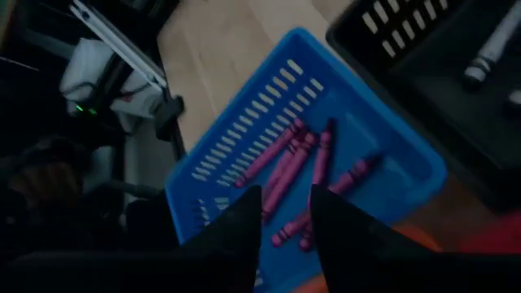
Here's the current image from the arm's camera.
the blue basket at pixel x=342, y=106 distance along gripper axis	84 millimeters.
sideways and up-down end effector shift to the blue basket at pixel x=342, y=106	Right: 43 millimeters; up: 19 millimeters.
